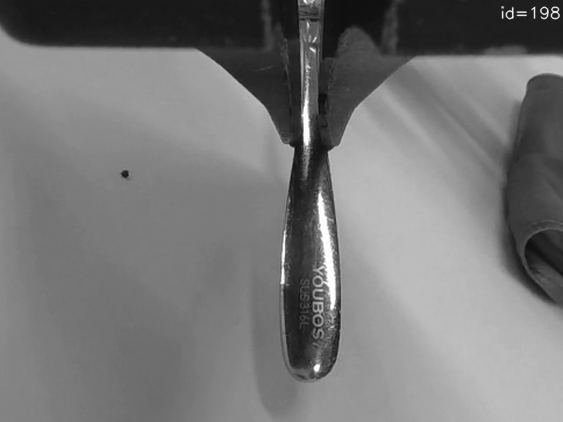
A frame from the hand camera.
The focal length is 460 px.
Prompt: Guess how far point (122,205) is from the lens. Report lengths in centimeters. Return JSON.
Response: {"answer_cm": 13.0}

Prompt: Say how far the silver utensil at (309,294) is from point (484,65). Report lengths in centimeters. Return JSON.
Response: {"answer_cm": 40.5}

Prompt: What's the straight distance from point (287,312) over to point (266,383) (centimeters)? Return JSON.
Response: {"answer_cm": 2.4}

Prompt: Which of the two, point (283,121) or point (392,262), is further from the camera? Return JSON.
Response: {"answer": "point (392,262)"}

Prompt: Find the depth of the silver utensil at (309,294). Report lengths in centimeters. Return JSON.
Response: {"answer_cm": 11.3}

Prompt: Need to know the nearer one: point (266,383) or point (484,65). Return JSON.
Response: {"answer": "point (266,383)"}

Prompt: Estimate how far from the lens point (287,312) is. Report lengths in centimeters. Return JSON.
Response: {"answer_cm": 11.3}

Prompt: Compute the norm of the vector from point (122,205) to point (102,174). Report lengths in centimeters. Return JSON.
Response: {"answer_cm": 1.1}

